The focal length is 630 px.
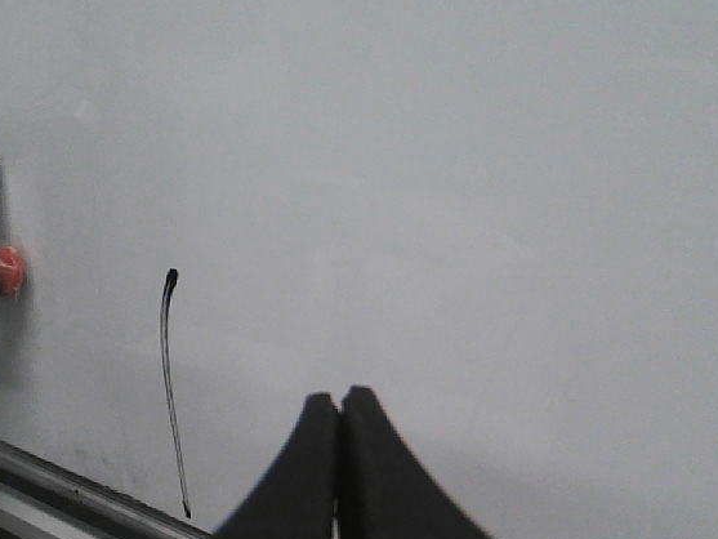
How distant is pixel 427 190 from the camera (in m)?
0.269

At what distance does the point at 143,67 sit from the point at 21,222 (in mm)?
138

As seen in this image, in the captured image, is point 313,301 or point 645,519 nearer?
point 645,519

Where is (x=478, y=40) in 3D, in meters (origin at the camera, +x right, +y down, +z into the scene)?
(0.046, -0.088, 0.244)

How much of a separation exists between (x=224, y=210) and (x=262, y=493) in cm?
25.1

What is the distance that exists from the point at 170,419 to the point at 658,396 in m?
0.259

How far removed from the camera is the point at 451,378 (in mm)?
287

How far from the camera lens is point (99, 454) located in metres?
0.404

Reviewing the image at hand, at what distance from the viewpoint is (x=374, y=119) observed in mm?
271

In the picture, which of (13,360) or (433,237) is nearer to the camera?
(433,237)

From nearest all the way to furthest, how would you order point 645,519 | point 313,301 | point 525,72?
point 525,72 < point 645,519 < point 313,301

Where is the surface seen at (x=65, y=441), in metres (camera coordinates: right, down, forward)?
(-0.194, 0.113, 0.416)

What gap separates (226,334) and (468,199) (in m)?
0.152

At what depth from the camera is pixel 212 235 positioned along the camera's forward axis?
1.062 ft

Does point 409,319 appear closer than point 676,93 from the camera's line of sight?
No

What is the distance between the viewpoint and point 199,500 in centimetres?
37.6

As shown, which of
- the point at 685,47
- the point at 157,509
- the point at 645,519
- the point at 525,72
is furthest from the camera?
the point at 157,509

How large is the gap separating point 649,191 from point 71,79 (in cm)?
28.8

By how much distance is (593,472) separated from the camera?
0.885 ft

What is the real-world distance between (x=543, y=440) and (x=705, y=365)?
72 millimetres

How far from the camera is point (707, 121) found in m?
0.220

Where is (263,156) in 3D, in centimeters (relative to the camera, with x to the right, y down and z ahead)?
(-4.5, -5.4, 29.9)

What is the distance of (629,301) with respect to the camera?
0.809 feet
